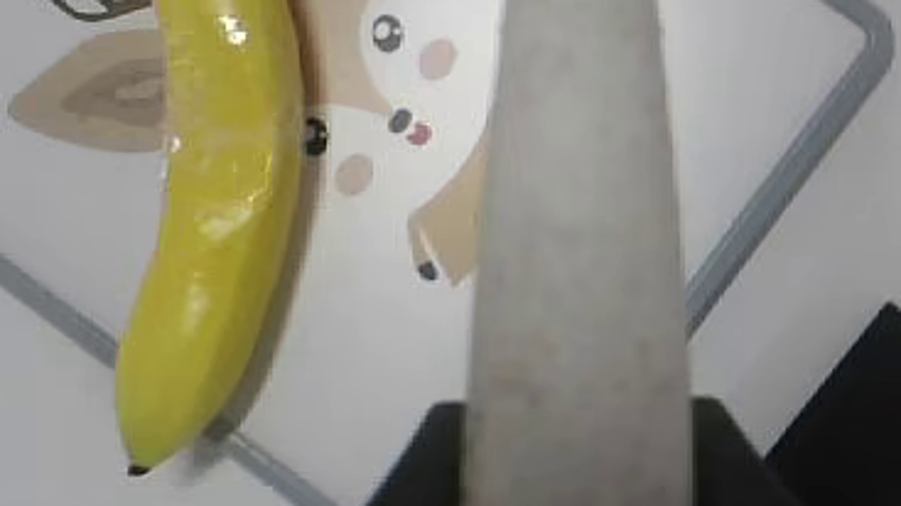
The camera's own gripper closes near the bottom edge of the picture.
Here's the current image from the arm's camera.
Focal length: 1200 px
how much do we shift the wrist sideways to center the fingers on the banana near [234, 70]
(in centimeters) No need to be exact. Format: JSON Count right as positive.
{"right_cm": -9}

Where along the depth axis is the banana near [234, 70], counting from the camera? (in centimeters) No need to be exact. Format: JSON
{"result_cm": 33}

